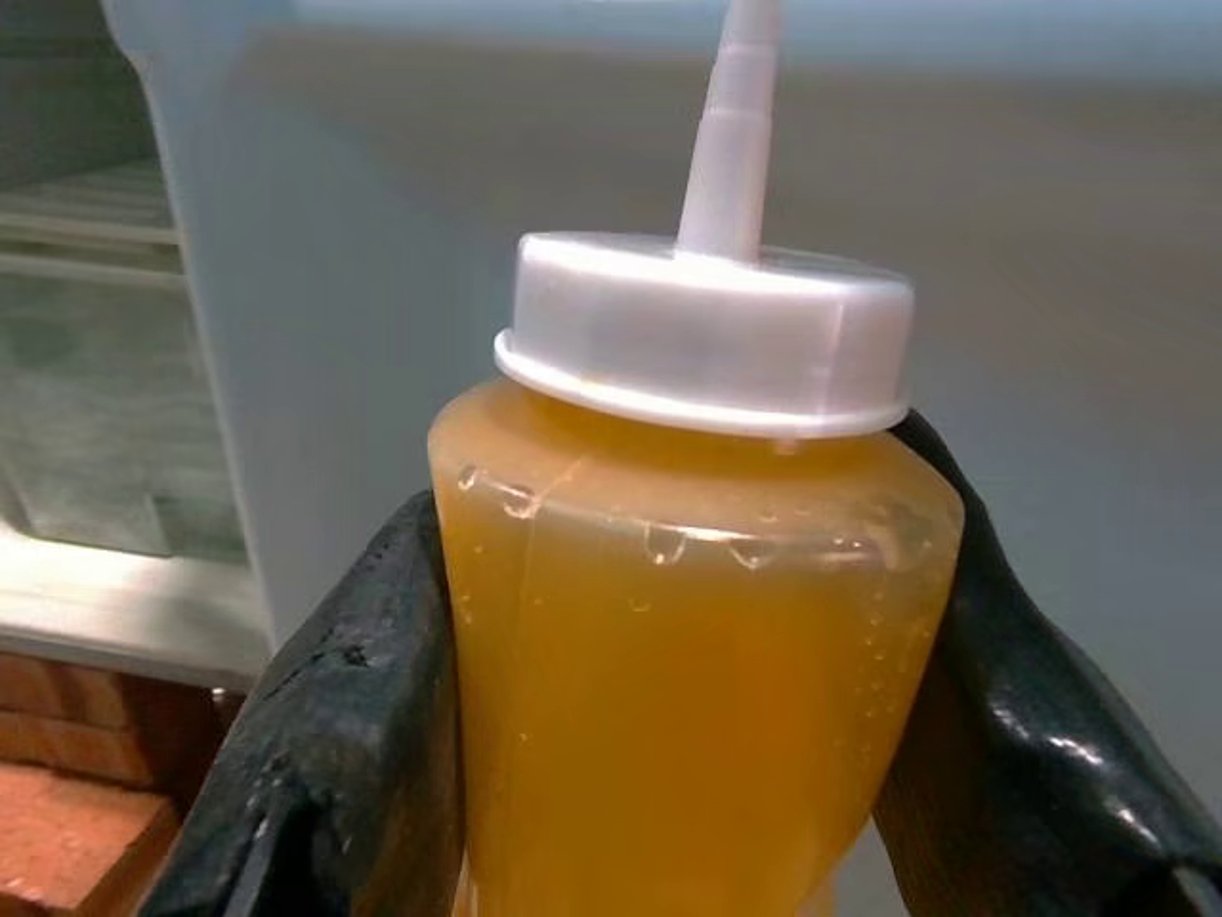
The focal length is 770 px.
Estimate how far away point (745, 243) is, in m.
0.063
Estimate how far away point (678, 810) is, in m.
0.065
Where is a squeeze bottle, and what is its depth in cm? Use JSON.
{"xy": [697, 545], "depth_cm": 5.6}
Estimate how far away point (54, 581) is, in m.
0.546
